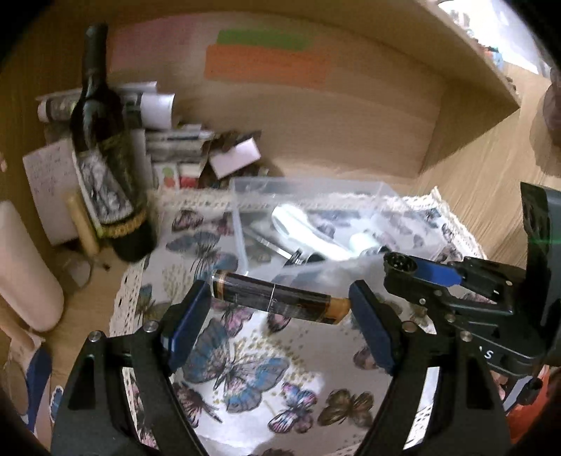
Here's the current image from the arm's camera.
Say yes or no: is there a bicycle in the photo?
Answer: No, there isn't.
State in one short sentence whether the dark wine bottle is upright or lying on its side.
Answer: The dark wine bottle is standing upright.
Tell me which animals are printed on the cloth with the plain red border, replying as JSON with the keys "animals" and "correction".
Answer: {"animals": "butterflies", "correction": "The cloth does not have a plain red border; its edge is pale and speckled."}
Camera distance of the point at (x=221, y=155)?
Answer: 0.297 meters.
